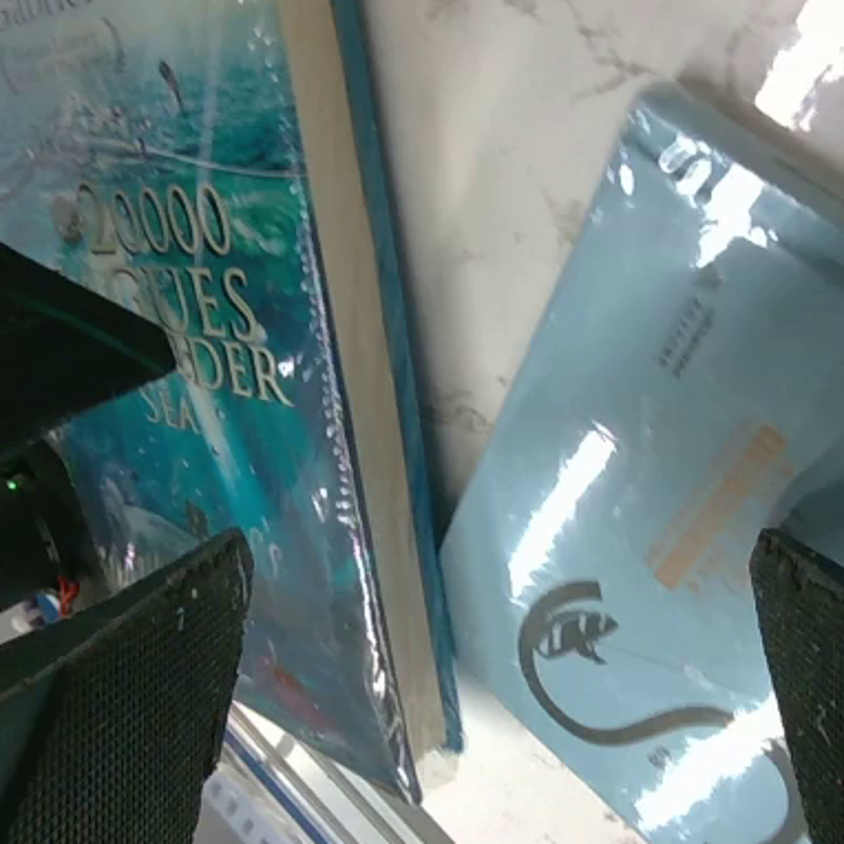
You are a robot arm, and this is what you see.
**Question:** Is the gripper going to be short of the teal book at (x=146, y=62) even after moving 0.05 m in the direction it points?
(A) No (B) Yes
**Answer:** B

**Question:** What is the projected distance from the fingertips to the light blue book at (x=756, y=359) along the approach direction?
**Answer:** 0.019 m.

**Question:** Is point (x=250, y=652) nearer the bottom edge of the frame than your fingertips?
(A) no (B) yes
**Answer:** B

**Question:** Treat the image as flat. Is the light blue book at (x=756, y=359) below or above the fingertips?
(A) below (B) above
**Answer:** B

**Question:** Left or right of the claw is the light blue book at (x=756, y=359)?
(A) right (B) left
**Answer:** A

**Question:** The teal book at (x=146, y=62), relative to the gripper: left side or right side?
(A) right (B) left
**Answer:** B

